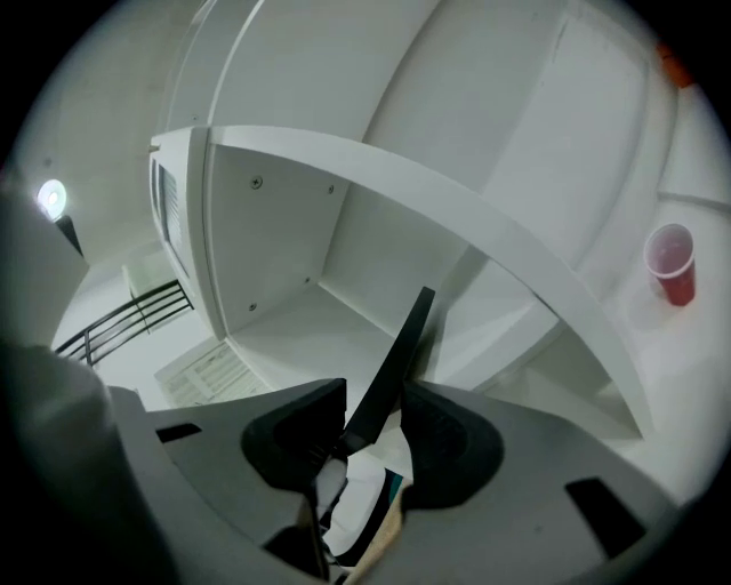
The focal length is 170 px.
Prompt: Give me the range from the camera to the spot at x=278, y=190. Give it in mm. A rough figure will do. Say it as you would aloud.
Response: one hundred seventy-one millimetres

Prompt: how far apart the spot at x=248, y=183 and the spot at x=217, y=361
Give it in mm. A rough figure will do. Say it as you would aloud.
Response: two thousand five hundred seventy-seven millimetres

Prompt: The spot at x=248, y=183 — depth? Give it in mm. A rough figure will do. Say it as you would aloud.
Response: one hundred thirty-five millimetres

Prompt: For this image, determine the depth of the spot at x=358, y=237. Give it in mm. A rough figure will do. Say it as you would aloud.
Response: three hundred twenty-four millimetres

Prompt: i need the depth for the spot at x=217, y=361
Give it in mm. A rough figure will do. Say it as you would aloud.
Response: one thousand seven hundred eleven millimetres

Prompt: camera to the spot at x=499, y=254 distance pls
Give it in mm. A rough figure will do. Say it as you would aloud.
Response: forty-eight millimetres

